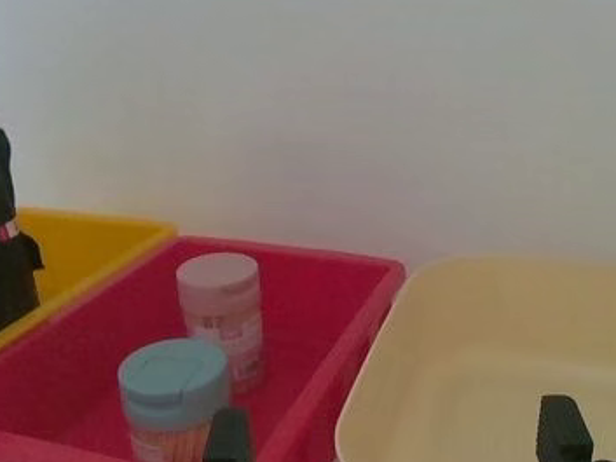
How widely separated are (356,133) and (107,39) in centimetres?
21.1

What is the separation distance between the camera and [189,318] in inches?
16.36

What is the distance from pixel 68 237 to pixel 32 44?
6.35 inches

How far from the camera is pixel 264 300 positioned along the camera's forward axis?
49.2 centimetres

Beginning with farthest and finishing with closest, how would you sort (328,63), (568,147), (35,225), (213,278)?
(35,225) → (328,63) → (568,147) → (213,278)

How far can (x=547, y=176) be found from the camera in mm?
464

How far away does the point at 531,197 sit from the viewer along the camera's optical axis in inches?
18.62

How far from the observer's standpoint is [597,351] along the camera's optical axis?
43.9 cm

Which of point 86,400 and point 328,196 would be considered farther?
point 328,196

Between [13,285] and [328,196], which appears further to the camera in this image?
[328,196]

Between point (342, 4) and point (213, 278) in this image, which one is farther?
point (342, 4)

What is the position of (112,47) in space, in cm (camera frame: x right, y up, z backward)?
(-15.0, 14.1, -55.7)

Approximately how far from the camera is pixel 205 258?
0.437 m

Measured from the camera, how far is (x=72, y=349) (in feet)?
1.332

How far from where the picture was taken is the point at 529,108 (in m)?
0.452

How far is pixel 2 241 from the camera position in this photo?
0.461m

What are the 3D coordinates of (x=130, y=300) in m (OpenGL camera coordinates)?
(-0.115, -0.046, -0.455)

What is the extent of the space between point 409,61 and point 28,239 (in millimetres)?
286

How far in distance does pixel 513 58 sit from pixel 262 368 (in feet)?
0.851

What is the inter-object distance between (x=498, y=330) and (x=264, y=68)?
0.252 metres

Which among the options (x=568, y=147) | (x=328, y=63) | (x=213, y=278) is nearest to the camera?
(x=213, y=278)

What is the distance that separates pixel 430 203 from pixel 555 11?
156 millimetres

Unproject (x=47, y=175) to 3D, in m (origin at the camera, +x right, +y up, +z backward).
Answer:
(-0.227, 0.048, -0.629)
